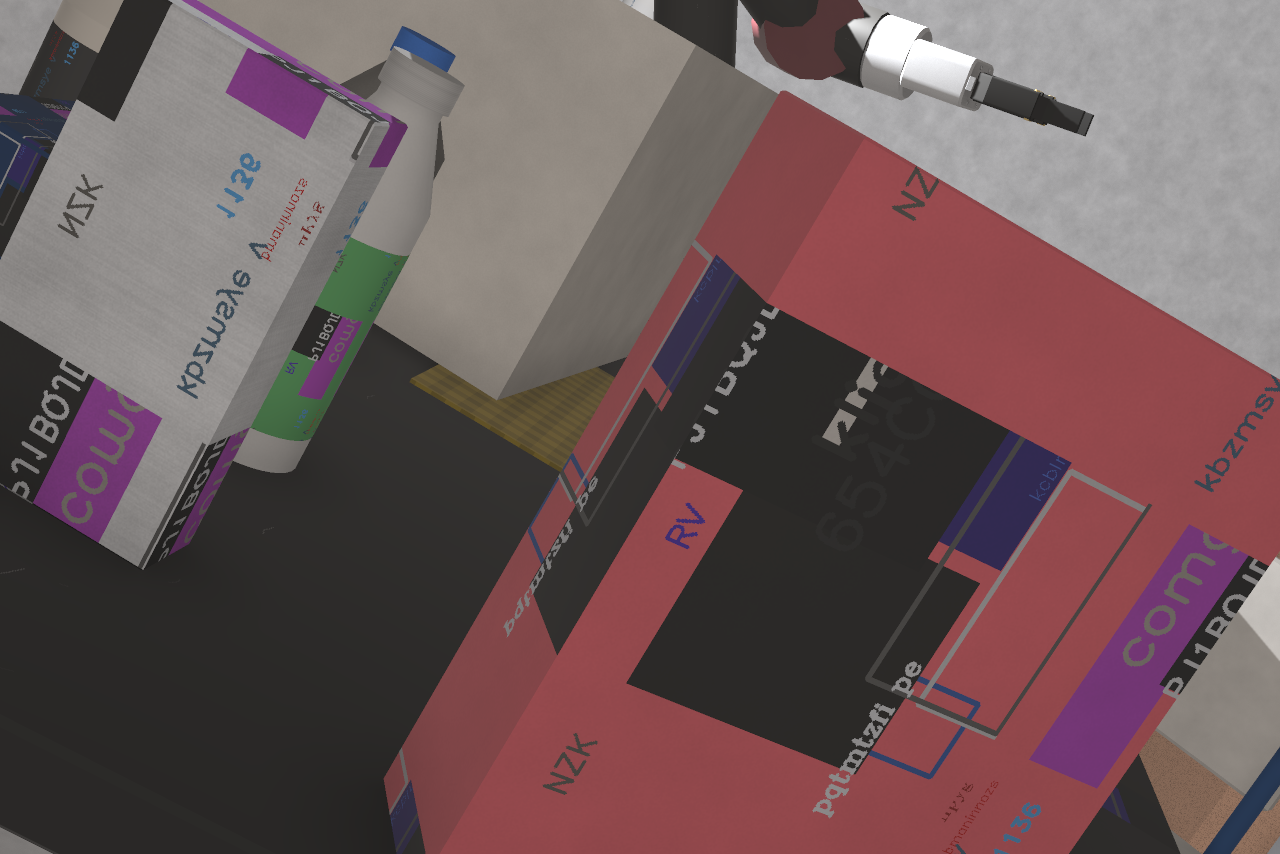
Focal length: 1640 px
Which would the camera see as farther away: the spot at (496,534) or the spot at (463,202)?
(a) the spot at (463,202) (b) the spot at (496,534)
(a) the spot at (463,202)
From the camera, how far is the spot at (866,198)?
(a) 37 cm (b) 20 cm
(a) 37 cm
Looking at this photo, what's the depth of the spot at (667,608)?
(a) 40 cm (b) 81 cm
(a) 40 cm
